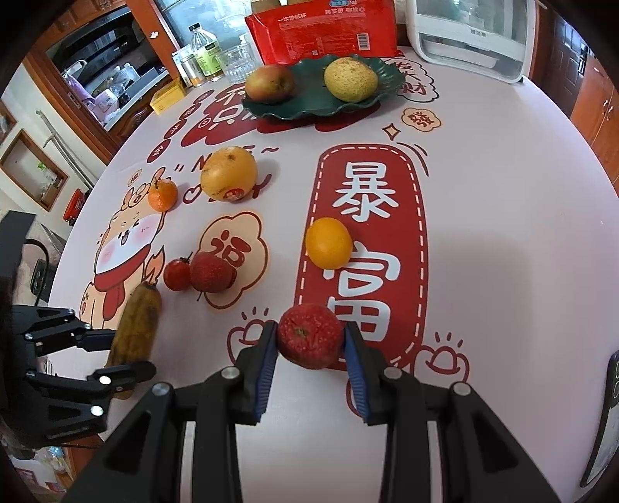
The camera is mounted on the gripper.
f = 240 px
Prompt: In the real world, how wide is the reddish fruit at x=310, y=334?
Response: 32 mm.

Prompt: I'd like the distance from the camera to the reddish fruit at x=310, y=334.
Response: 104 mm.

